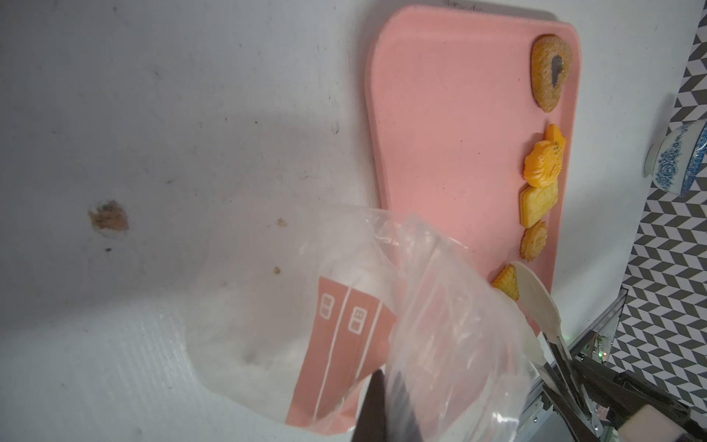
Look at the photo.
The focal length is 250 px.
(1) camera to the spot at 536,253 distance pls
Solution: 26.8 centimeters
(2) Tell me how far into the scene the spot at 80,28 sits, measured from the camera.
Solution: 7.9 centimeters
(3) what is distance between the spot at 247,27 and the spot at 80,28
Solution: 5.0 centimeters
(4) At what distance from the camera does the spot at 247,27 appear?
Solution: 10.0 centimeters
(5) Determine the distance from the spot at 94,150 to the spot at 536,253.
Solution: 33.3 centimeters
